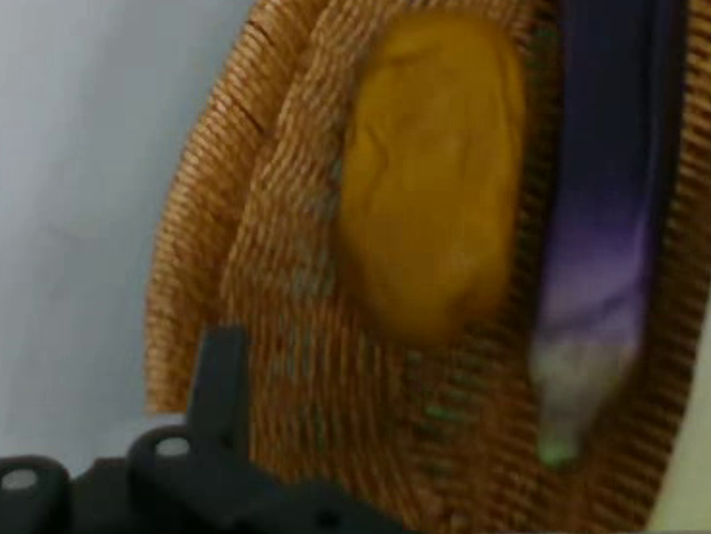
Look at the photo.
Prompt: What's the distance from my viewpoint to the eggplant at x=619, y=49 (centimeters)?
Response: ~32.1cm

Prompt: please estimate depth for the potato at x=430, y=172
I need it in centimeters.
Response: ~30.5cm

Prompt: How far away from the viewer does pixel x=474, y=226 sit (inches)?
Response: ~11.9in

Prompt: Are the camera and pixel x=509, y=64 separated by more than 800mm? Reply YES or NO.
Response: NO

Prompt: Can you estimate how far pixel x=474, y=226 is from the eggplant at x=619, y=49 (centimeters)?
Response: ~6.7cm

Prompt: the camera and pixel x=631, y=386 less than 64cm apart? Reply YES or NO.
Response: YES

